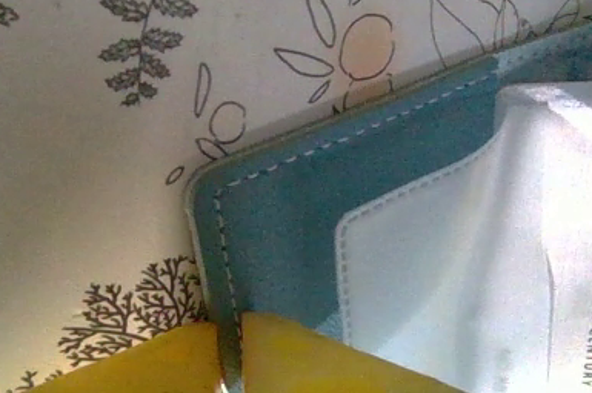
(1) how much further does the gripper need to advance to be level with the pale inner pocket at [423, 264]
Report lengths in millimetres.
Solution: Measured along the approach axis, the fingertips are short of the pale inner pocket at [423, 264] by 15 millimetres.
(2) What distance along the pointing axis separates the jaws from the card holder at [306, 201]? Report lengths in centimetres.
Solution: For the fingertips to be even with the card holder at [306, 201], the arm must advance 0.6 centimetres.
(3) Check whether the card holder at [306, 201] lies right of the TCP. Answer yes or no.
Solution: Yes.
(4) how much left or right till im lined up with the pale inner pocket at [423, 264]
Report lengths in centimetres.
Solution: The side offset from the fingertips to the pale inner pocket at [423, 264] works out to 3.4 centimetres right.
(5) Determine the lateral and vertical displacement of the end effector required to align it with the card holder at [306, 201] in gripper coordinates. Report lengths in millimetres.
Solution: Aligning the claw with the card holder at [306, 201] in gripper coordinates takes 11 millimetres right and 23 millimetres up.
